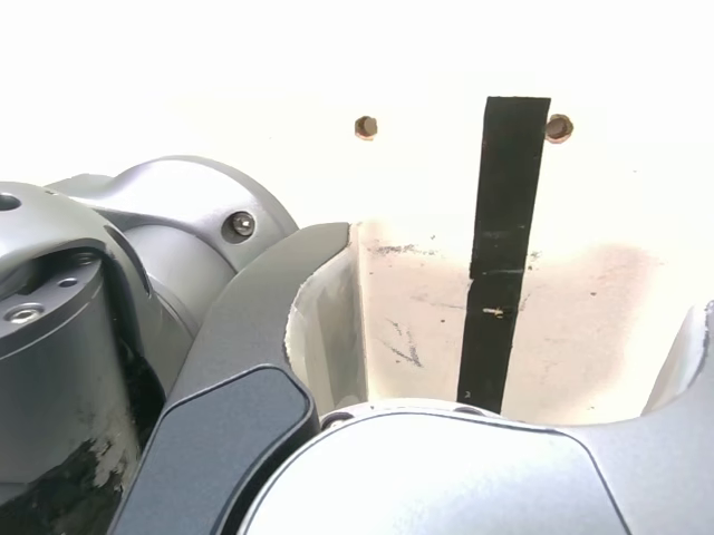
<question>The tape strip seen at (500, 256) is how far from the camera? Say it as you would aloud.</question>
<answer>seventeen centimetres</answer>
<question>If I'm looking through this camera, how far away is point (270, 297)? Say it as you would aloud.</question>
<answer>nine centimetres</answer>
<question>What's the camera's distance to point (522, 265)? Say it as you would aloud.</question>
<answer>sixteen centimetres</answer>
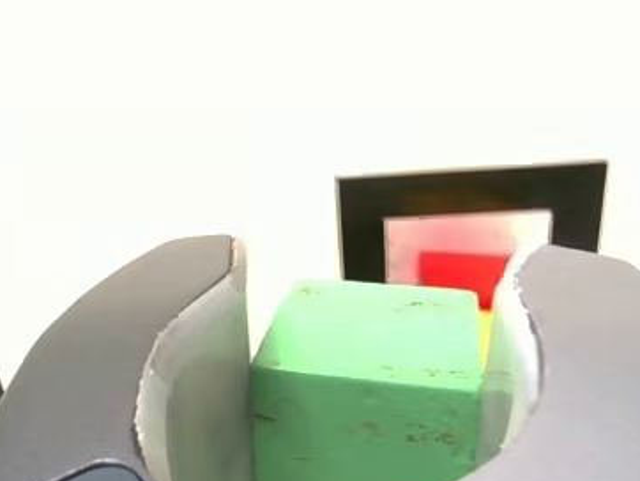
<question>Point (135, 69) is how far from the camera? Say it as you would aloud.</question>
<answer>twenty-six centimetres</answer>
<question>If I'm looking through this camera, how far away is point (428, 99)? Say it as you would aloud.</question>
<answer>twenty-six centimetres</answer>
<question>What's the camera's distance to point (6, 211)? Say it as you would aloud.</question>
<answer>twenty-eight centimetres</answer>
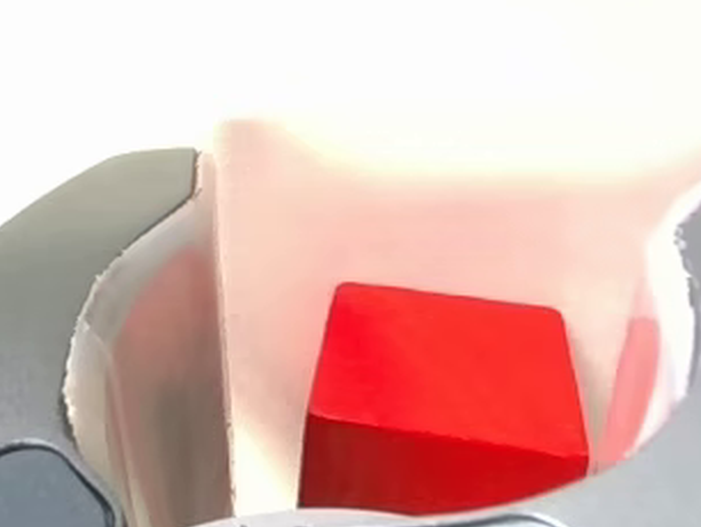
<question>The red cube seen at (438, 399) is how far from the camera? Say it as you would aloud.</question>
<answer>fourteen centimetres</answer>
<question>If I'm looking through this camera, how far away is point (360, 273)? Say it as you would aloud.</question>
<answer>seventeen centimetres</answer>
<question>What's the camera's distance to point (619, 195)? Say it as you would aloud.</question>
<answer>sixteen centimetres</answer>
